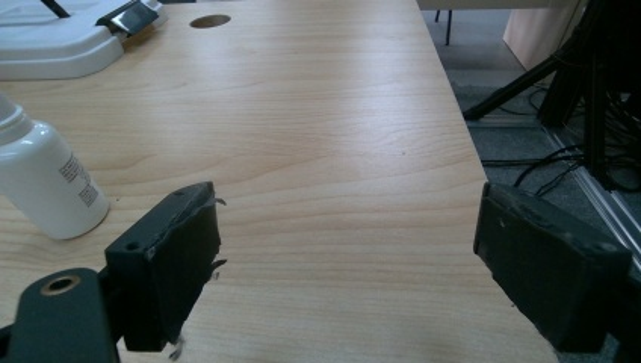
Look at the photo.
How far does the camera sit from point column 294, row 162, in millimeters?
That's 191 mm.

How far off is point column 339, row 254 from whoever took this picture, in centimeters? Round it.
The camera is 14 cm from point column 339, row 254.

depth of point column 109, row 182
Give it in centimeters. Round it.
It's 19 cm away.

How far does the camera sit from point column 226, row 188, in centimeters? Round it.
Roughly 18 cm.

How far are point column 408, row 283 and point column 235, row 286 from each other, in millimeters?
They're about 70 mm apart.

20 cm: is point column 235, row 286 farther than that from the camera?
Nope.

